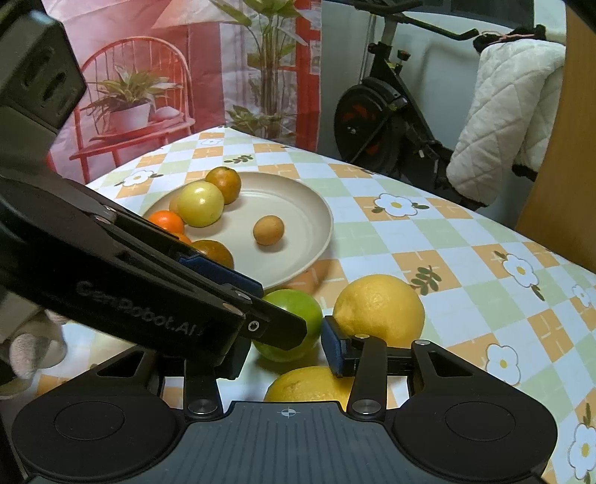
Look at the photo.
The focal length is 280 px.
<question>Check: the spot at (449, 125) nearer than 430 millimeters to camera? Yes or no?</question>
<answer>No.</answer>
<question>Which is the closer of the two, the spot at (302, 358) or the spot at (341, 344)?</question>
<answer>spot at (341, 344)</answer>
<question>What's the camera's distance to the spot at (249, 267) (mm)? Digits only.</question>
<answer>242</answer>
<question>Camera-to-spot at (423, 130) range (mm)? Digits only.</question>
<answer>869</answer>
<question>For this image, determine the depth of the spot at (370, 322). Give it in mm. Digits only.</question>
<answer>145</answer>
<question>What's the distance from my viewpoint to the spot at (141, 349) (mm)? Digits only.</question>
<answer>82</answer>
